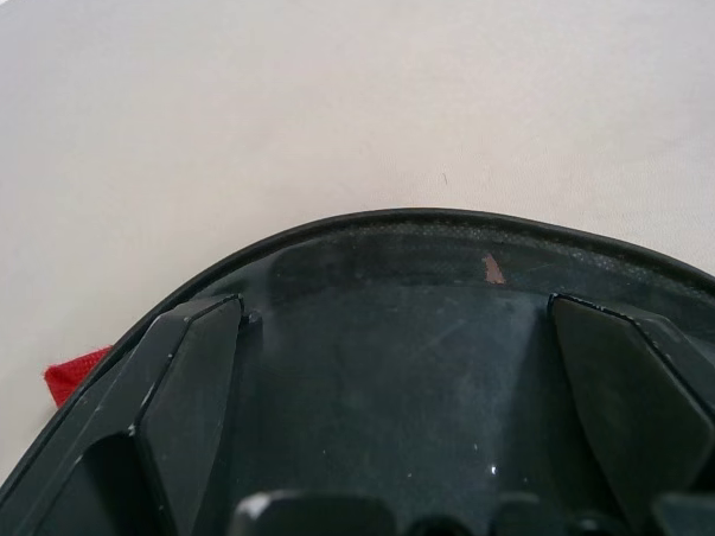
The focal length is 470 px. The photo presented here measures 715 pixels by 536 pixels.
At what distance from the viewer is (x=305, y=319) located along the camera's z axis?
10.8 centimetres

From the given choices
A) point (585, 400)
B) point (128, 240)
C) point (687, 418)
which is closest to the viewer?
point (687, 418)

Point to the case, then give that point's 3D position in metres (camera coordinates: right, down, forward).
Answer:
(395, 338), at (0.008, 0.016, 0.104)

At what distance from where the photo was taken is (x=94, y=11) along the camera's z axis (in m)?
0.236

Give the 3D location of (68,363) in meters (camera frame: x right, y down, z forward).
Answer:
(-0.069, 0.023, 0.111)

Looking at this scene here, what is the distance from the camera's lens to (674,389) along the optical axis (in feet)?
0.208

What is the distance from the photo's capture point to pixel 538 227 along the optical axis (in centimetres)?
11.3

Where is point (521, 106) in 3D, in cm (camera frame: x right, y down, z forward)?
(5.3, -5.2, 14.9)

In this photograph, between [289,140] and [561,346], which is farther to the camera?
[289,140]

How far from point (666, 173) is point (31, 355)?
0.576 feet

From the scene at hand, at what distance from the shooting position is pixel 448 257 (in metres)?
0.114

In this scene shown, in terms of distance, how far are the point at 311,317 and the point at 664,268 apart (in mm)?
79

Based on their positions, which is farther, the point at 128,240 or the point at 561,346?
the point at 128,240

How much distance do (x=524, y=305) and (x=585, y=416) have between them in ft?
0.089

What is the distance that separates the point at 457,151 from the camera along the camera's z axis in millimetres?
143

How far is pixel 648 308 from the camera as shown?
0.319 feet

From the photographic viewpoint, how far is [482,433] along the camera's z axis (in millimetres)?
91

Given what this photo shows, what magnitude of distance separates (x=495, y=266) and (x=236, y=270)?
0.063m
